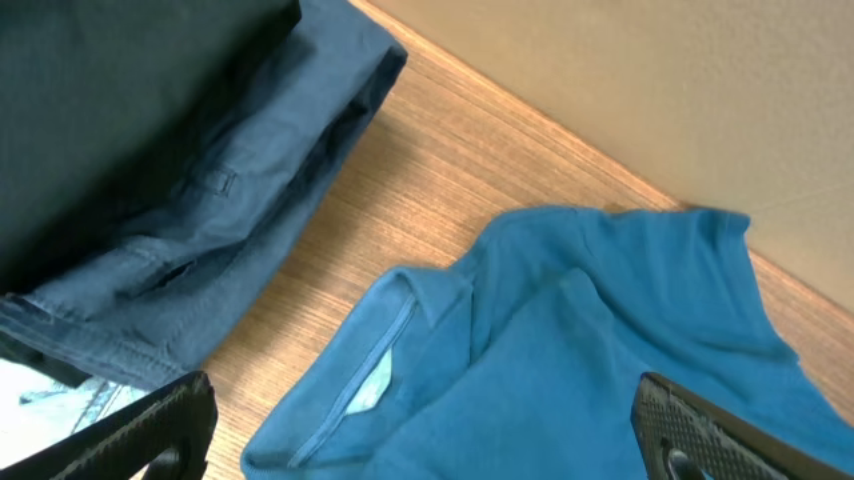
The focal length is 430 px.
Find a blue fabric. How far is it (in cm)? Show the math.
Location: (135, 315)
Opposite edges: (69, 362), (394, 40)
Size in the image = √((394 − 69)² + (362 − 40)²) = 458 px
True size ≈ 22.8 cm
Distance from the camera = focal length × true size / size in the image = 430 × 22.8 / 458 = 21.4 cm
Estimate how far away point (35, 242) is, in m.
0.16
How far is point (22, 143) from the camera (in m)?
0.16
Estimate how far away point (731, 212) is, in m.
0.40
